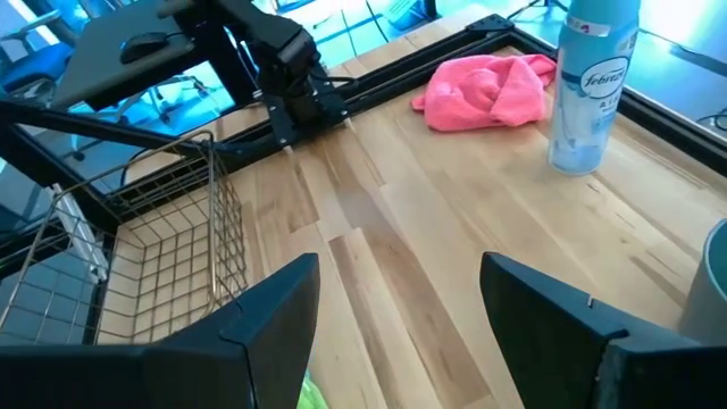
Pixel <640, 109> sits 445 millimeters from the camera.
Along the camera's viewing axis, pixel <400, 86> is 617 millimeters out.
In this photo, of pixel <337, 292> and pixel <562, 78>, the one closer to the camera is pixel <562, 78>.
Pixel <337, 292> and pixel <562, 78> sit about 317 millimeters from each other.
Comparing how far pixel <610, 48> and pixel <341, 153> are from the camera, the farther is pixel <341, 153>.
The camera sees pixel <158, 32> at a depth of 904 millimeters.
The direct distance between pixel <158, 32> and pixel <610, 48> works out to 985 millimeters.
